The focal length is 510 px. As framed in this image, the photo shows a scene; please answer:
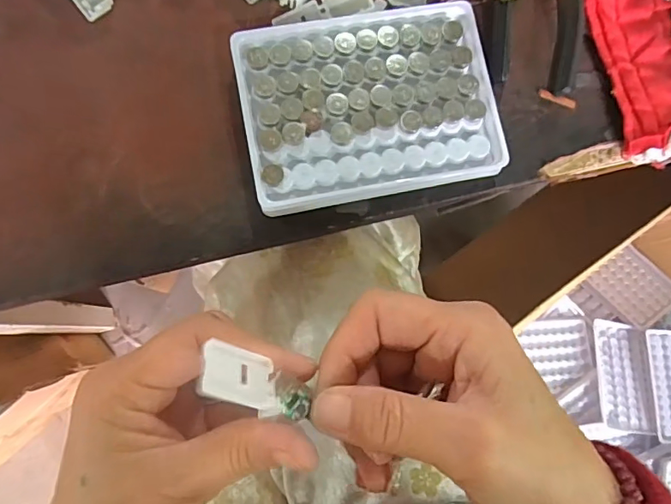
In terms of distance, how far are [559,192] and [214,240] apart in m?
0.510

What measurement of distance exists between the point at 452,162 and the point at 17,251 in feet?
0.746

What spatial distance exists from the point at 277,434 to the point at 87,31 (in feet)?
0.788

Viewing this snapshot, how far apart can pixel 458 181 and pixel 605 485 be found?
6.09 inches

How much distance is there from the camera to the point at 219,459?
177mm

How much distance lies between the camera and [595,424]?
0.588m

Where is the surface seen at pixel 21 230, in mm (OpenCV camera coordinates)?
(-161, -11, 259)

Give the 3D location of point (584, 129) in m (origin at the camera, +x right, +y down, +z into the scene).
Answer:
(0.142, -0.070, 0.290)

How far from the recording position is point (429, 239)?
1035 mm

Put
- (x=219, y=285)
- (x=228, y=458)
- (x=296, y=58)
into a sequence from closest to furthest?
(x=228, y=458) < (x=296, y=58) < (x=219, y=285)

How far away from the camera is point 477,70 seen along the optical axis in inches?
10.72

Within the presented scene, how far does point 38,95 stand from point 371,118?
0.585 ft

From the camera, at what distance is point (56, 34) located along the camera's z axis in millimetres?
276

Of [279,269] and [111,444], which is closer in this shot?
[111,444]

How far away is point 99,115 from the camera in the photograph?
273 millimetres

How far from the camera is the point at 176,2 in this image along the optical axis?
0.284 meters

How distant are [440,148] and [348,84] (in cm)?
5.8

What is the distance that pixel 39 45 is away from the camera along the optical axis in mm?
275

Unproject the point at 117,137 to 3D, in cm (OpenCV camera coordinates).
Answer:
(-11.7, -6.1, 27.1)

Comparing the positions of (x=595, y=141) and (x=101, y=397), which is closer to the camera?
(x=101, y=397)

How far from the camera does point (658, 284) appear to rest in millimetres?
668

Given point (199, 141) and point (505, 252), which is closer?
point (199, 141)

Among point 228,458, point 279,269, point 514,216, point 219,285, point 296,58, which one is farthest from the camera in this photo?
point 514,216
